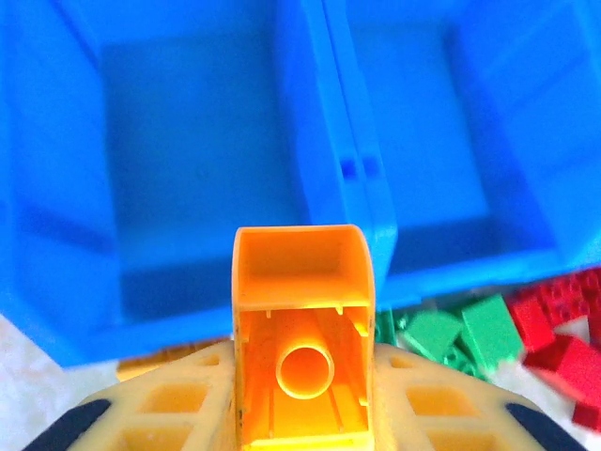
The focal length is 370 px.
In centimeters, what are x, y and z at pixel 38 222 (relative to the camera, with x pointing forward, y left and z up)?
(15.9, 11.4, 0.1)

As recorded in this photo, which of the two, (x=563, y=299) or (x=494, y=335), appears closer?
(x=494, y=335)

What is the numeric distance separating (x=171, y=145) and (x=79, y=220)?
9.1 cm

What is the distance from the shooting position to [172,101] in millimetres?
272

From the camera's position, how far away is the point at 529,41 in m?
0.236

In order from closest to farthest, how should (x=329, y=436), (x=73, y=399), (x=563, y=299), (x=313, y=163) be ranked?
(x=329, y=436) < (x=313, y=163) < (x=73, y=399) < (x=563, y=299)

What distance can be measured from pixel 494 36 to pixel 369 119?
0.552 ft

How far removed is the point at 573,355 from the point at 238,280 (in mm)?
269

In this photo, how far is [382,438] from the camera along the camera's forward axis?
63 mm

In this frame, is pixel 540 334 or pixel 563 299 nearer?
pixel 540 334

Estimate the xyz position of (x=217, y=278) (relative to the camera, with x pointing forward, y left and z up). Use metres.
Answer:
(0.252, 0.057, -0.037)

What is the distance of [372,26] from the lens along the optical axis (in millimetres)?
306

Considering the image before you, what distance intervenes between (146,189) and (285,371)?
0.211 m

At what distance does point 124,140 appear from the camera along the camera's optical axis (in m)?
0.262

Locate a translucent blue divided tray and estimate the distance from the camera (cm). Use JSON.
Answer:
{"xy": [343, 159], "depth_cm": 16.5}

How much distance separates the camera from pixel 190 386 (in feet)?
0.234

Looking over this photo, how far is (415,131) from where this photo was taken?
29.7 cm

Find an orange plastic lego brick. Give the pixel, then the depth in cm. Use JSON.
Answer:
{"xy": [300, 301], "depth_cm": 7.9}

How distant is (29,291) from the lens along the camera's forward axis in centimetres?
14.5
